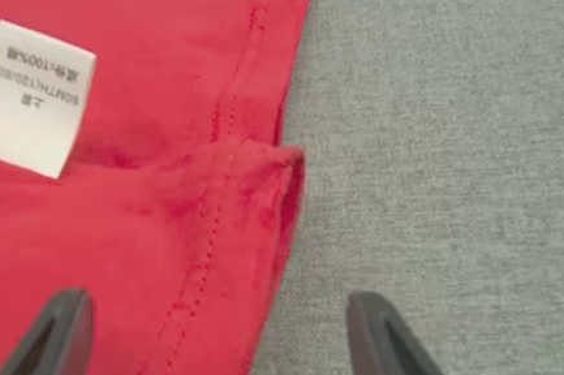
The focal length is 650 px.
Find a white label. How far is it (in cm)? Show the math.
Pixel: (20, 130)
Opposite edges: (9, 162), (50, 37)
Size in the image = √((50 − 9)² + (162 − 37)²) = 132 px
True size ≈ 3.2 cm
Depth = focal length × true size / size in the image = 650 × 3.2 / 132 = 15.8 cm
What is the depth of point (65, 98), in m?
0.16
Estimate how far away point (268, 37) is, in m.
0.20
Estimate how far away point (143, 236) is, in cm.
14.5
